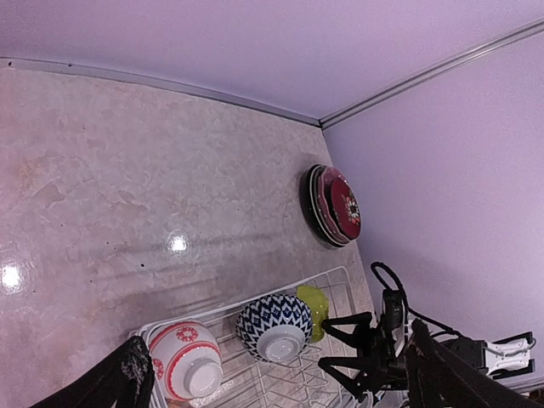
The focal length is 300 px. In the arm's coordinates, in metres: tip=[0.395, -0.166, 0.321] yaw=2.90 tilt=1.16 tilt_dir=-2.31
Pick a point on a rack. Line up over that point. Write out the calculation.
Rack: pixel (253, 384)
Going straight down, the gripper lands at: (81, 333)
Offset right in the picture ≈ 0.285 m
Offset up in the picture ≈ -0.062 m
Picture right, in the arm's axes = (cos(yaw), sin(yaw)) = (cos(2.90), sin(2.90)) = (-0.971, 0.239)
Picture up, in the arm's axes = (-sin(yaw), cos(yaw)) = (-0.239, -0.971)
Move = offset right · picture right + offset up · picture up = 0.285 · (-0.971, 0.239) + (-0.062) · (-0.239, -0.971) = (-0.262, 0.128) m
Target = tip + move = (0.395, -0.166) + (-0.262, 0.128) = (0.133, -0.038) m
Length of the move = √((-0.262)² + 0.128²) = 0.292 m
Already lined up (within 0.02 m)? 0.292 ≥ 0.02, so no
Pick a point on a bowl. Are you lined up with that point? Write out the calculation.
Bowl: pixel (274, 323)
Going straight down, the gripper lands at: (81, 333)
Offset right in the picture ≈ 0.225 m
Offset up in the picture ≈ 0.037 m
Picture right, in the arm's axes = (cos(yaw), sin(yaw)) = (cos(2.90), sin(2.90)) = (-0.971, 0.239)
Picture up, in the arm's axes = (-sin(yaw), cos(yaw)) = (-0.239, -0.971)
Move = offset right · picture right + offset up · picture up = 0.225 · (-0.971, 0.239) + 0.037 · (-0.239, -0.971) = (-0.227, 0.018) m
Target = tip + move = (0.395, -0.166) + (-0.227, 0.018) = (0.168, -0.148) m
Length of the move = √((-0.227)² + 0.018²) = 0.228 m
Lined up (within 0.02 m)? 0.228 ≥ 0.02, so no
